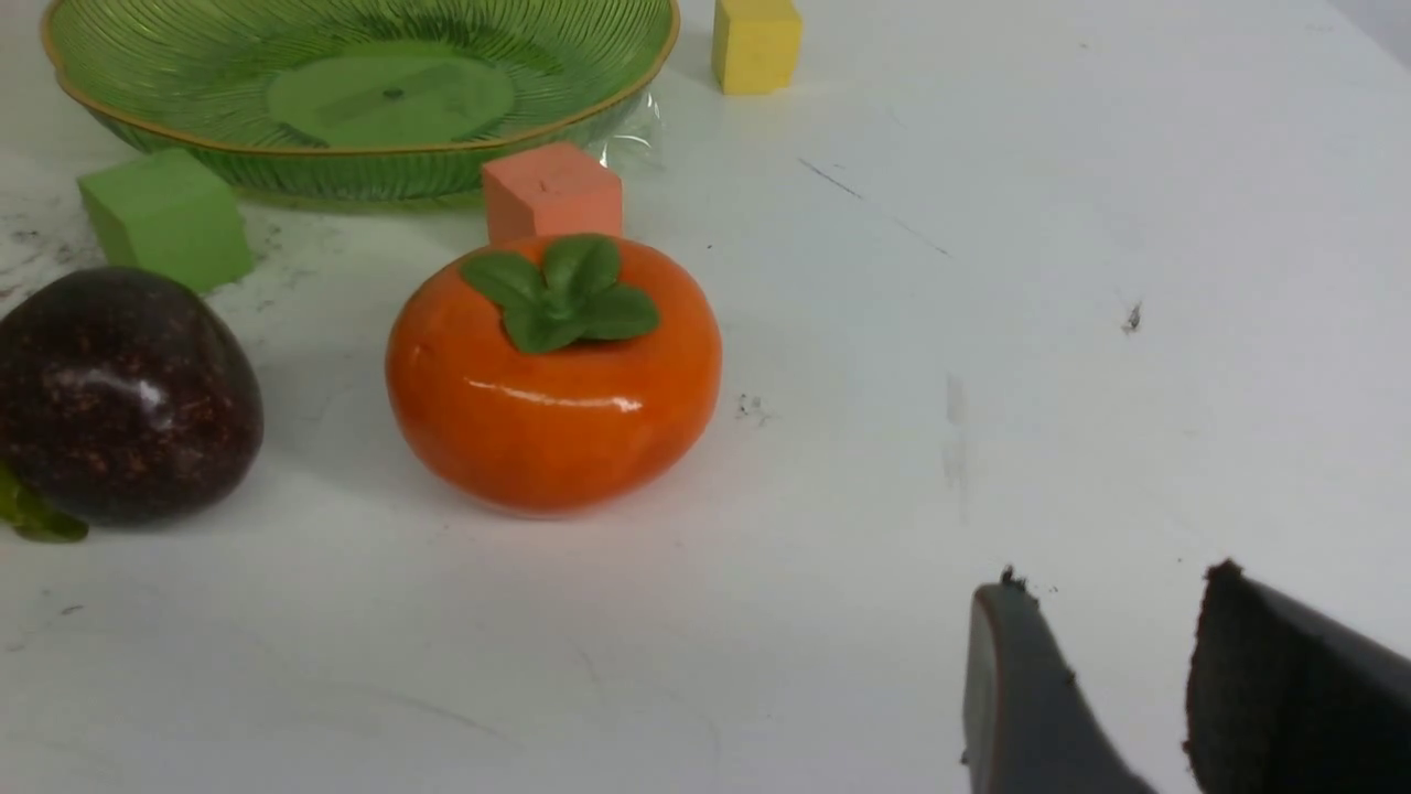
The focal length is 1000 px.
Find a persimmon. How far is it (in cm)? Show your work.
Pixel: (556, 338)
Endpoints: (392, 409), (720, 339)
Size in the image = sqrt((720 - 392)^2 + (409 - 339)^2) = 335 px
Real size ≈ 8.6 cm
Depth = focal length * real size / size in the image = 1000 * 8.6 / 335 = 25.7 cm
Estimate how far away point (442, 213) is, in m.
0.38
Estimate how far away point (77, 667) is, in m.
0.23
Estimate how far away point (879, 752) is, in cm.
23.5
